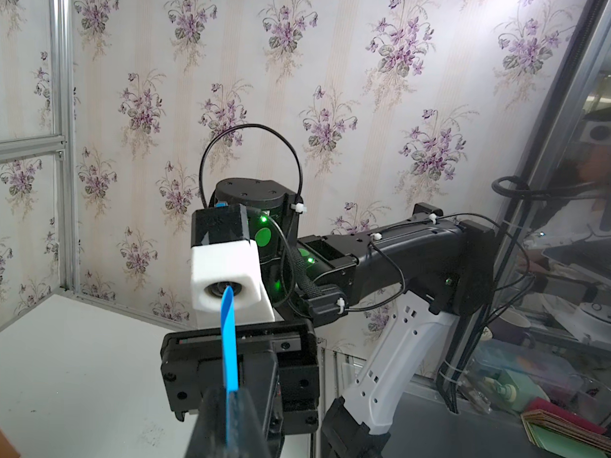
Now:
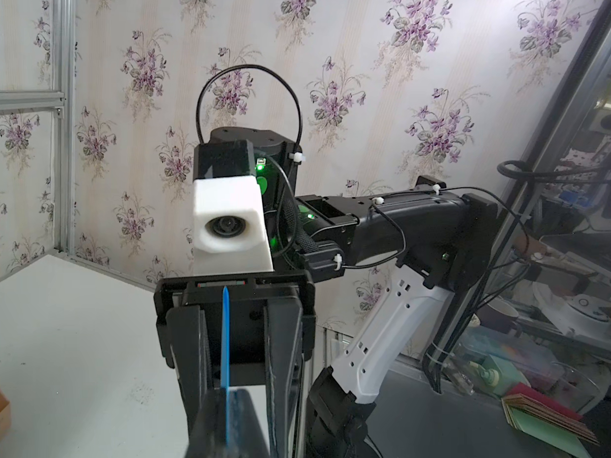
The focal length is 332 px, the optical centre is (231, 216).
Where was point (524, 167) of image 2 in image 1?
[519, 182]
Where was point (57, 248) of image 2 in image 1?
[63, 286]
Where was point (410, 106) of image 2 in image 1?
[402, 128]
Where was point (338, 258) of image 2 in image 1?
[340, 302]
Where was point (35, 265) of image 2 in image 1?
[42, 306]
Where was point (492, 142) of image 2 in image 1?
[486, 157]
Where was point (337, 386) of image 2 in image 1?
[349, 417]
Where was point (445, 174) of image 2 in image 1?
[442, 192]
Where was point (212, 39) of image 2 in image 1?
[205, 76]
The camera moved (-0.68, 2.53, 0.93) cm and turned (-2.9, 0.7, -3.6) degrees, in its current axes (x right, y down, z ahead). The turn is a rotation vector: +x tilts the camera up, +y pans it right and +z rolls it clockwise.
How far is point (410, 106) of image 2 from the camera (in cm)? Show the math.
In image 1: (402, 128)
Lens distortion: small, but non-square pixels can throw off triangulation
Depth ≈ 67.6 cm
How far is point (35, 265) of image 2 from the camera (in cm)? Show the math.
In image 1: (42, 306)
Lens distortion: small, but non-square pixels can throw off triangulation
Depth ≈ 85.1 cm
